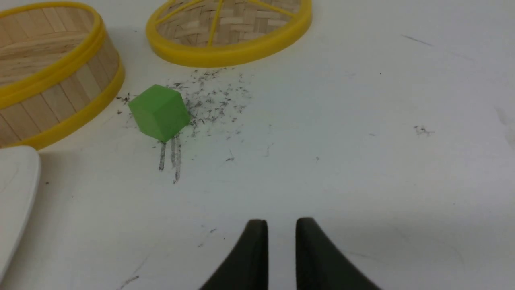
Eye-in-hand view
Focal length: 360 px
### What does the green block measure across (centimeters)?
5.0 centimeters

### At what distance from the camera does the green block appear (centimeters)?
31.7 centimeters

